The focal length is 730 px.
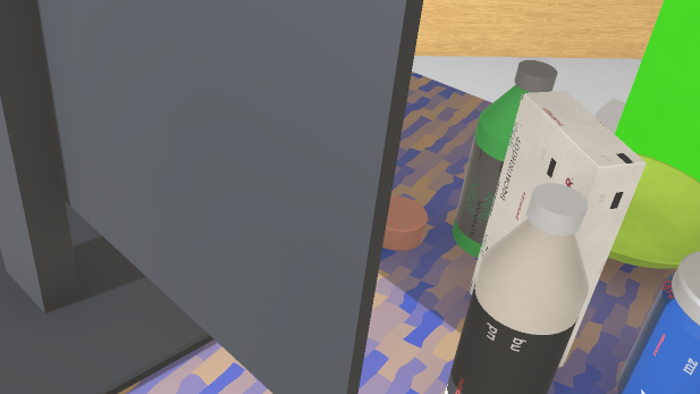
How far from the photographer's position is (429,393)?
1.604ft

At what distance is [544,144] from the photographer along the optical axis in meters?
0.458

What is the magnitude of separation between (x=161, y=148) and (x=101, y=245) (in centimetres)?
23.7

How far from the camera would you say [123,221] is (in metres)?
0.422

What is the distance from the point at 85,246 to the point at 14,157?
0.468ft

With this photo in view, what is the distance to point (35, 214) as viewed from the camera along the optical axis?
1.512 ft

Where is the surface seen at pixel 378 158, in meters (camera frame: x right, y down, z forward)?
(0.010, -0.013, 0.248)

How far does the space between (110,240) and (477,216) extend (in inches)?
11.37

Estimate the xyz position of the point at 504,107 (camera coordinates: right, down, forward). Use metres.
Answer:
(0.118, -0.069, 0.557)

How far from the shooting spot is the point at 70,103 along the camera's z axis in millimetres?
414

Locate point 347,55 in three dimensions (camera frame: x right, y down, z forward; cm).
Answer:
(0.0, -4.6, 24.1)

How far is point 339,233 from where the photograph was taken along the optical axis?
278 millimetres

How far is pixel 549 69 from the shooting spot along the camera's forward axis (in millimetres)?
548

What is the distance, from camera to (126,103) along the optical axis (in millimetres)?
367

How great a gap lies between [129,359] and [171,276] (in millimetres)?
108

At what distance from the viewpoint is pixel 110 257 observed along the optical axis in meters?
0.556

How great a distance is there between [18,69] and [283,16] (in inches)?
8.53
